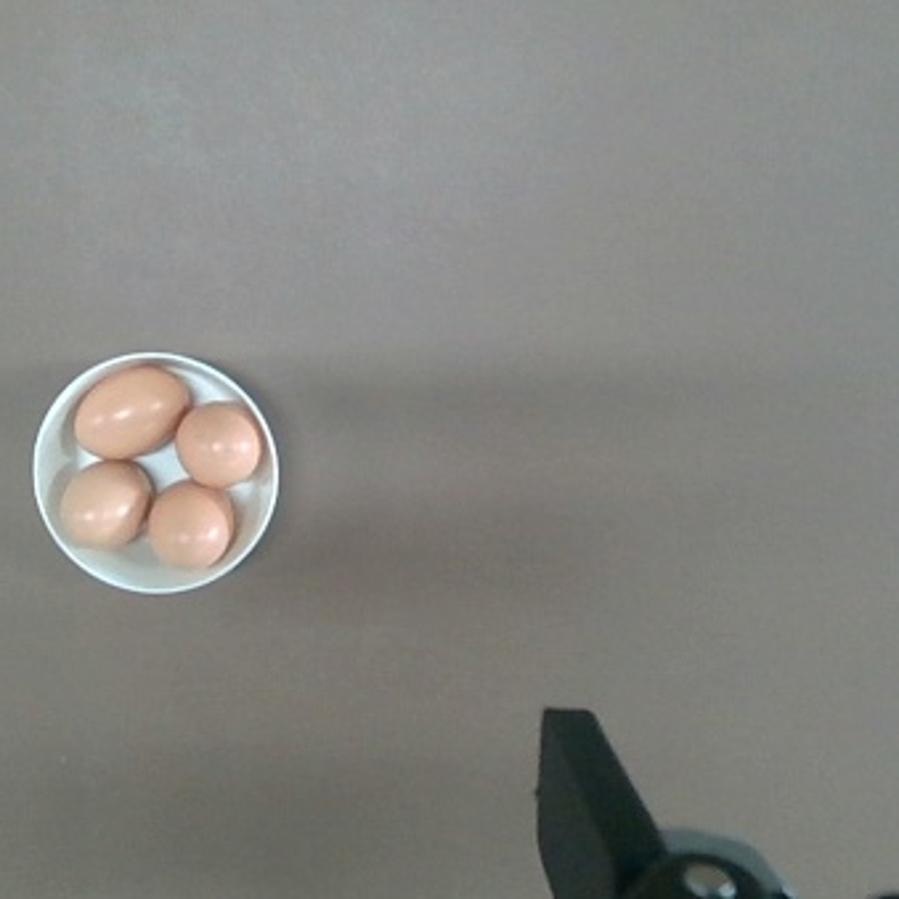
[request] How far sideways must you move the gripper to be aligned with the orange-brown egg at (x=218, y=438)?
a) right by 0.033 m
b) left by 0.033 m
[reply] b
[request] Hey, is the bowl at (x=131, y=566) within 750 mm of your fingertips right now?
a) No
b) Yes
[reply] b
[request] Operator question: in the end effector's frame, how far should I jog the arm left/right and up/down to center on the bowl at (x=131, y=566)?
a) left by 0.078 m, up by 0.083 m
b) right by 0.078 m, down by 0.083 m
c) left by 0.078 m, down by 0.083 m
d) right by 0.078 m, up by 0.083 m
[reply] c
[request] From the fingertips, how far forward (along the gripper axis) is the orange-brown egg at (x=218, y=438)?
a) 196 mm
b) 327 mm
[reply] b
